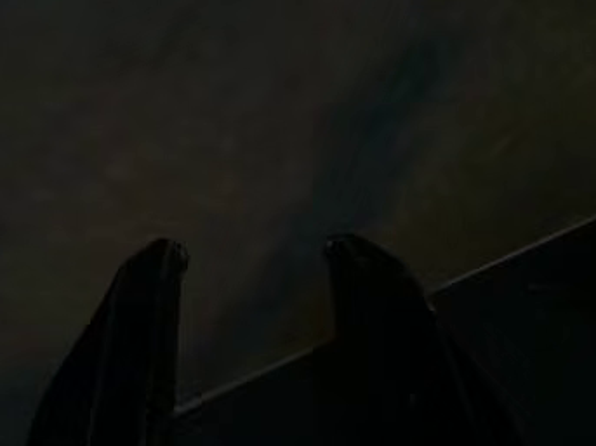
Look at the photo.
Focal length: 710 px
depth reading for the spot at (365,28): 33.6cm
distance the spot at (124,98) to the spot at (252,58): 6.1cm
camera depth of the spot at (329,98): 36.5cm
depth of the spot at (252,58): 31.5cm
camera range to the spot at (242,25): 29.7cm
